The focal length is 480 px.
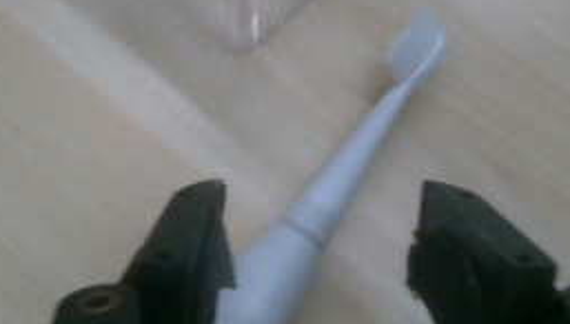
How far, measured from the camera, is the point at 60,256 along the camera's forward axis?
14.3 cm

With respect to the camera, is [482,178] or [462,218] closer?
[462,218]

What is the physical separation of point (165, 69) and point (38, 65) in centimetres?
4.3

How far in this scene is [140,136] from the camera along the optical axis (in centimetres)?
15.7

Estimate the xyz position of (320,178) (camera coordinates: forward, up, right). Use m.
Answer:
(0.155, -0.005, 0.011)

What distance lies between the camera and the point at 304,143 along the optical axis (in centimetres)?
15.9

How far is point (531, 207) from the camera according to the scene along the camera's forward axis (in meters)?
0.156

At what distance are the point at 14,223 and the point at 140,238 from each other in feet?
0.129

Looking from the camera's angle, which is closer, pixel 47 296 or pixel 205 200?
pixel 205 200

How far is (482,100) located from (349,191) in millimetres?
58

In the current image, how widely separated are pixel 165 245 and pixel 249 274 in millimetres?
66

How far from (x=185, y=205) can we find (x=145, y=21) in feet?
0.338

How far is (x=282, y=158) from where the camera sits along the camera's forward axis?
0.157 meters

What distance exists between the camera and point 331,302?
0.470 feet

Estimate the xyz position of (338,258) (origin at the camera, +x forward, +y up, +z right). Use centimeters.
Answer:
(14.8, -3.0, 1.6)

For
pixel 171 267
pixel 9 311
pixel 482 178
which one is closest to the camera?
pixel 171 267

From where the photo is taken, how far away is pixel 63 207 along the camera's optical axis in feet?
0.485

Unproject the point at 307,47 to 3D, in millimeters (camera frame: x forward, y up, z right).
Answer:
(170, 40, 8)

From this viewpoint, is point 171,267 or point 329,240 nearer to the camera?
point 171,267

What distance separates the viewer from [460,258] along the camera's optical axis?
8.0 centimetres

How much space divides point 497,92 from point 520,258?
0.112 m

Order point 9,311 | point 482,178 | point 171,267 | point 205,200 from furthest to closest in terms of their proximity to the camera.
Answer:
point 482,178
point 9,311
point 205,200
point 171,267

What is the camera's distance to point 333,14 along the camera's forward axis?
0.575 feet
